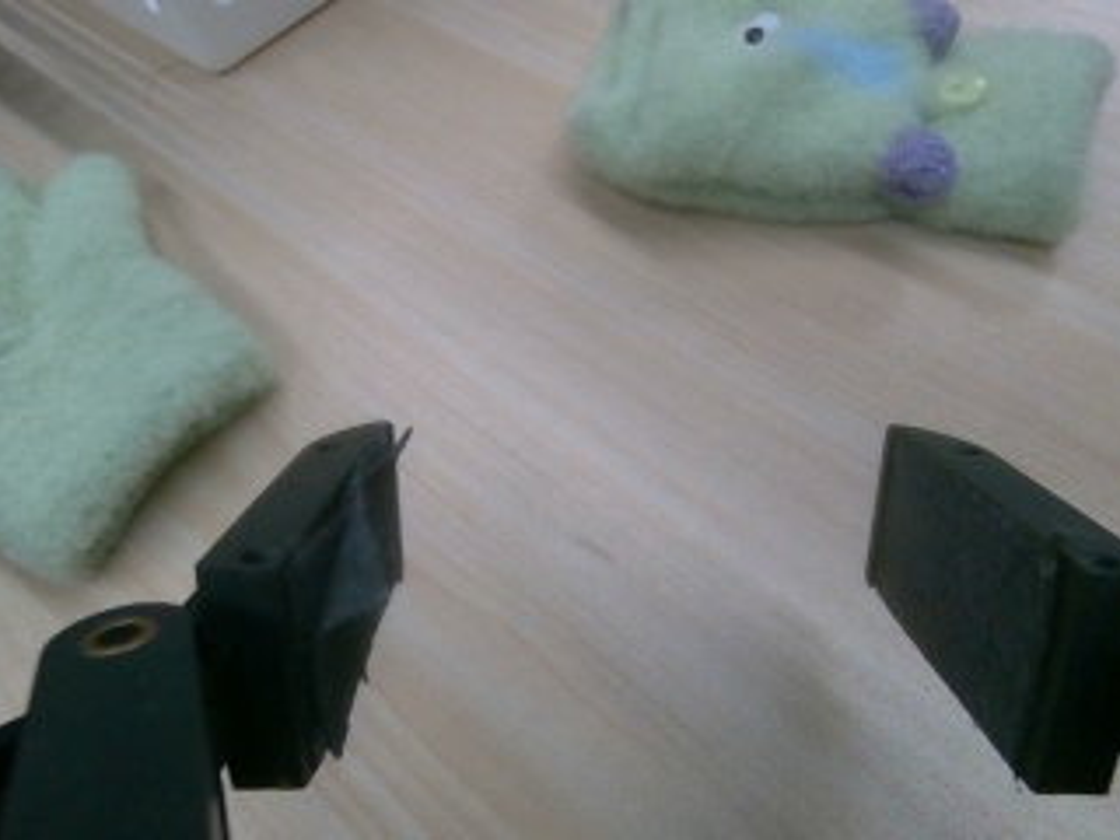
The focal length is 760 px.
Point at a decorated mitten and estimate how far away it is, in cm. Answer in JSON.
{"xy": [848, 120], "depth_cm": 15.4}
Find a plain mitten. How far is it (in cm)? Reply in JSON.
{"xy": [15, 351], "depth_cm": 15.1}
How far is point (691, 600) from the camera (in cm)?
12.9
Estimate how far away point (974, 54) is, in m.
0.175
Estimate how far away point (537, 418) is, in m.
0.150
